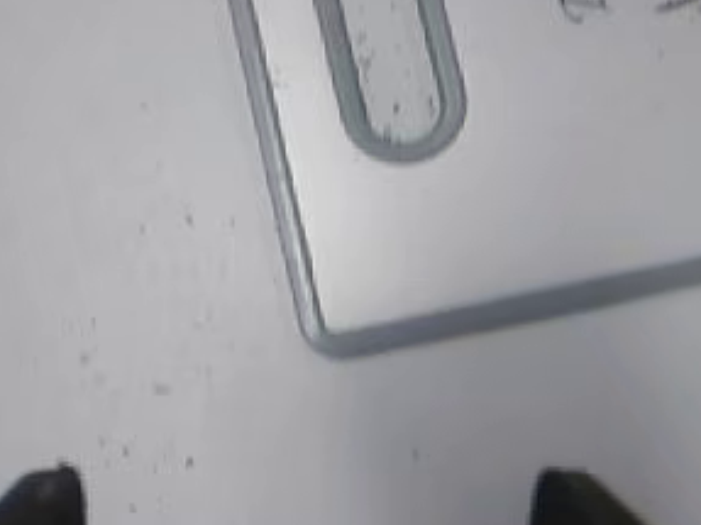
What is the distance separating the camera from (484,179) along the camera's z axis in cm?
38.3

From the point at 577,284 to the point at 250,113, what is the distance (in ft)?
0.388

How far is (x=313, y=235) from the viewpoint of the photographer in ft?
1.258

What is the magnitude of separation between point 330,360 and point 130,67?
11.7 centimetres

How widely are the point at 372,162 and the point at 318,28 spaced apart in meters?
0.047

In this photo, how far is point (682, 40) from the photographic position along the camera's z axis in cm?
38.3

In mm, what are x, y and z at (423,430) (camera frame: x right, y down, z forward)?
(23, 54, 385)

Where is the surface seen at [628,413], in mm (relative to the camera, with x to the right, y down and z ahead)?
(87, 48, 385)

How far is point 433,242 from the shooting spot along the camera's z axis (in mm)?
382

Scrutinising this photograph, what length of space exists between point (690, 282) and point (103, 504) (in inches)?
7.83

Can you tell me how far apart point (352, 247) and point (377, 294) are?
0.017 meters

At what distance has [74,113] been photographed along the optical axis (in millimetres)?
393

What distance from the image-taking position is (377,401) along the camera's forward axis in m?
0.386

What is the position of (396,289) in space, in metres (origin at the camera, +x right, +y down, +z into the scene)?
(0.015, 0.009, 0.382)

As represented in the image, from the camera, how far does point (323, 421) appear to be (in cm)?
38.6

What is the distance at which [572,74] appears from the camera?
384 millimetres

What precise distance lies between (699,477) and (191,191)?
184mm

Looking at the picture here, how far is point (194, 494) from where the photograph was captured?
0.386 m
